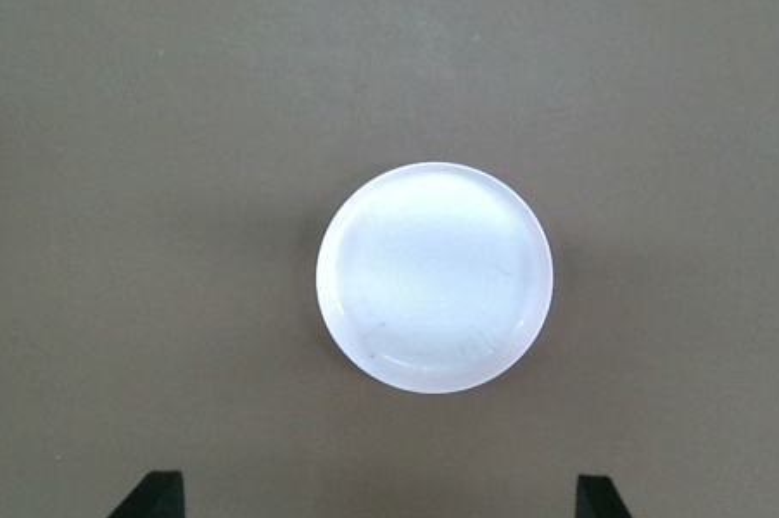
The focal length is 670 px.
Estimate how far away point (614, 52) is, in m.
0.510
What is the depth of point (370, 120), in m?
0.517
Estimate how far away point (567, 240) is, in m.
0.536
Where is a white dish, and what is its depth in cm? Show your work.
Pixel: (436, 263)
Opposite edges: (316, 277), (551, 277)
Span in the image = 551 − 316 = 235 px
Physical span ≈ 18.5 cm
Depth = focal length × physical span / span in the image = 670 × 18.5 / 235 = 52.7 cm
